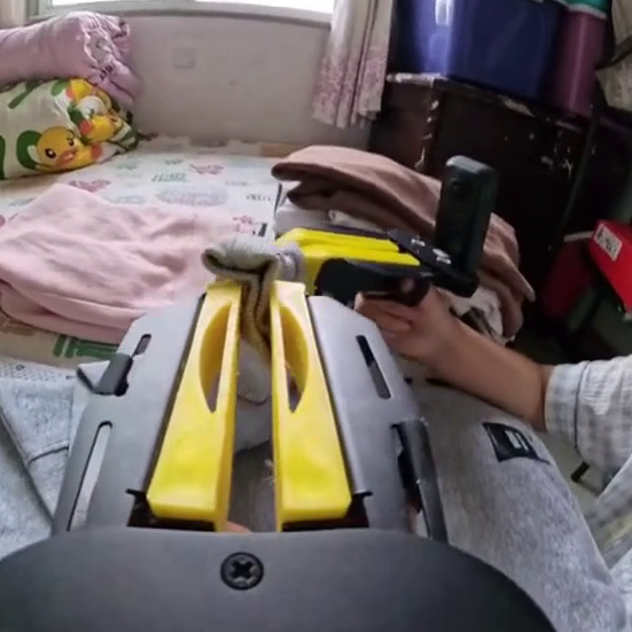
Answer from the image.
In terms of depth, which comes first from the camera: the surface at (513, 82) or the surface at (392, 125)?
The surface at (513, 82).

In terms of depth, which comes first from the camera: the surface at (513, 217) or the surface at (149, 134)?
The surface at (513, 217).

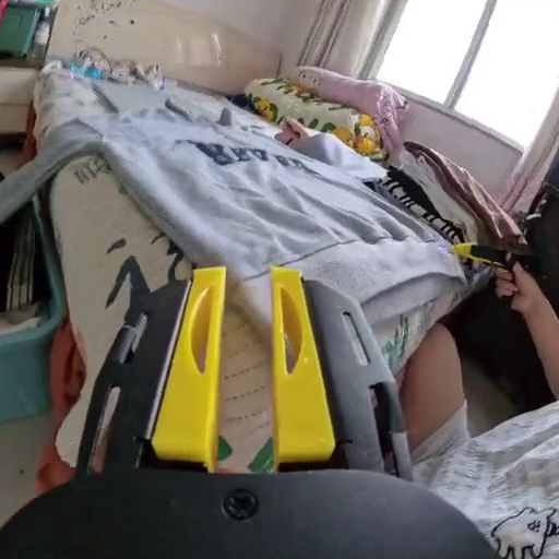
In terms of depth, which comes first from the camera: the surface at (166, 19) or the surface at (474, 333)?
The surface at (474, 333).

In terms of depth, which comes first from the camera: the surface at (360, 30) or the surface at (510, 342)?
The surface at (510, 342).

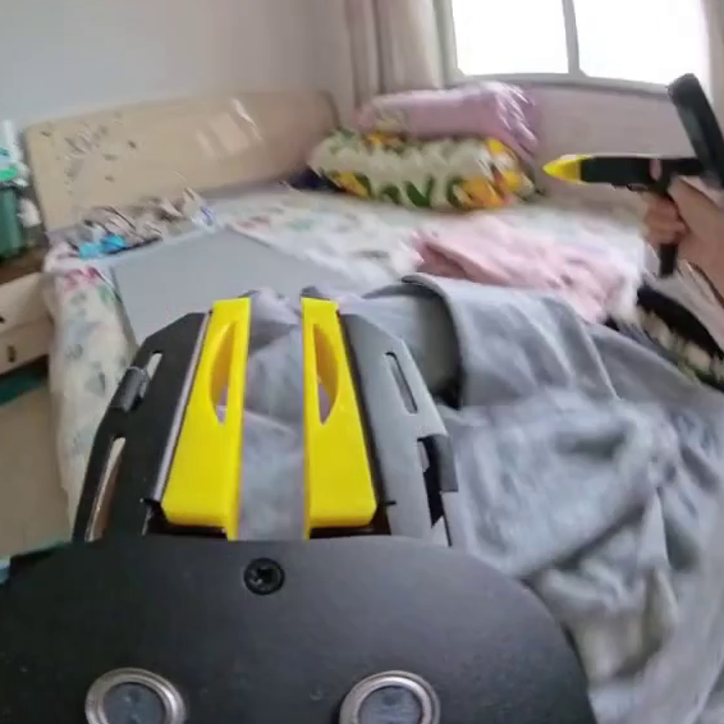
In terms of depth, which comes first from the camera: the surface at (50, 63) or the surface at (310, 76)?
The surface at (50, 63).

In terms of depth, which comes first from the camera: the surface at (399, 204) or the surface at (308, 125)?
The surface at (399, 204).

